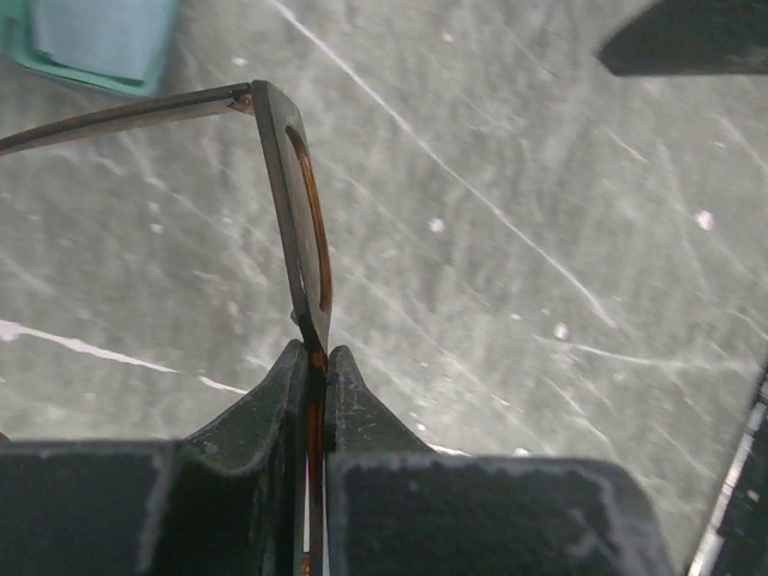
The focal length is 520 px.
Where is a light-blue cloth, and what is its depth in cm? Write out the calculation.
Location: (103, 36)
Opposite edges: (33, 40), (167, 40)
Size in the image = 167 - 33 = 134 px
Real size: about 5.8 cm
Distance from the camera = focal length * real size / size in the image = 520 * 5.8 / 134 = 22.5 cm
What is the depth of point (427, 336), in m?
0.285
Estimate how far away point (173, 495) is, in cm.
3.4
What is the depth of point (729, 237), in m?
0.301
